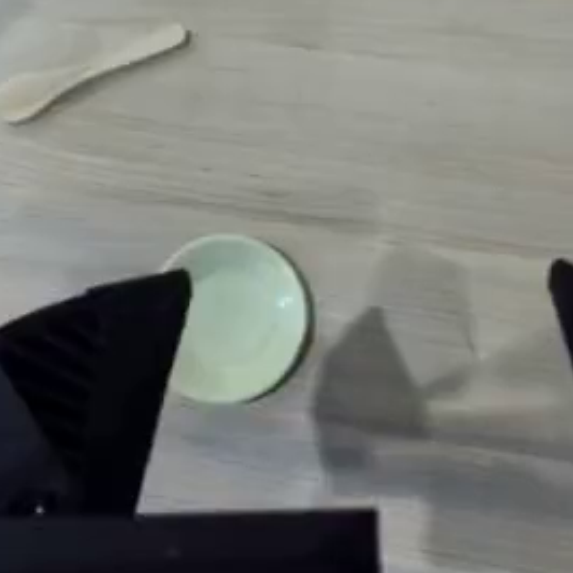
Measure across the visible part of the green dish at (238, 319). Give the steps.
Actual span ~ 7.9 cm
Edges: (234, 235), (246, 402)
Apparent span = sqrt((246 - 234)**2 + (402 - 235)**2) = 167 px
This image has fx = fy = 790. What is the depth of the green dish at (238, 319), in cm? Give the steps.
Distance = focal length * actual span / apparent span = 790 * 7.9 / 167 = 37.4 cm
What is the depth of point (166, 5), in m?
0.42
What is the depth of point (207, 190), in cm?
39.5
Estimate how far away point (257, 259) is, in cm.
37.7
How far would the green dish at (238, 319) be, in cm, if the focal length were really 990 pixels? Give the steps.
Distance = focal length * actual span / apparent span = 990 * 7.9 / 167 = 46.8 cm
